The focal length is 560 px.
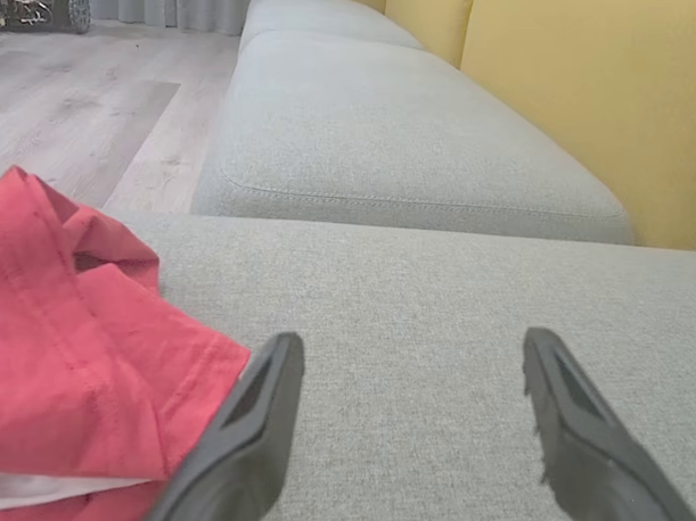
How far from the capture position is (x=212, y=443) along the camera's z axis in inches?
3.15

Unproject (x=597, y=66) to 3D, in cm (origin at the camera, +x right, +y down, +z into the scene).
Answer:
(41.1, -32.1, 89.8)

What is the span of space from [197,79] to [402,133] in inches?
76.48

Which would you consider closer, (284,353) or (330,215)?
(284,353)

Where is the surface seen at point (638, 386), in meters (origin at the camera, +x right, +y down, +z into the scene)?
(0.163, 0.070, 0.293)

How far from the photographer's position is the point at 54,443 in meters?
0.169

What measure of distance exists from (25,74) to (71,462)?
2398mm

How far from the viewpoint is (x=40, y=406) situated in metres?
0.167

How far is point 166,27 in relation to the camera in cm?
348.5

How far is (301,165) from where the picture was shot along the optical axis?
653 millimetres

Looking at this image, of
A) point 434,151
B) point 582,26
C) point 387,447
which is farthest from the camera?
point 582,26

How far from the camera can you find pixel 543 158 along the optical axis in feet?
2.539

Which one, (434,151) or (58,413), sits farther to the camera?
(434,151)

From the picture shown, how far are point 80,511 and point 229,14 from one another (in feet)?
12.260

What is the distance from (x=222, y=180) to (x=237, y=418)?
22.97 inches

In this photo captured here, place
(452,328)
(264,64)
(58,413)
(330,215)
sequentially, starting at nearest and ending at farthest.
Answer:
1. (58,413)
2. (452,328)
3. (330,215)
4. (264,64)

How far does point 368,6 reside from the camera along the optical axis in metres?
2.695

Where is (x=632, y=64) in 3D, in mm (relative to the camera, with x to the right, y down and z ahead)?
(421, -292, 800)

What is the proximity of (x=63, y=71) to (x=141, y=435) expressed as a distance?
8.101 feet

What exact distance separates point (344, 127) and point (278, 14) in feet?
4.245

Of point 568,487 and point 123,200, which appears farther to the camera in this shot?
point 123,200

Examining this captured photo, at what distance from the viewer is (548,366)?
0.090 meters

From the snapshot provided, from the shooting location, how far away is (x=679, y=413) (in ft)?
0.905
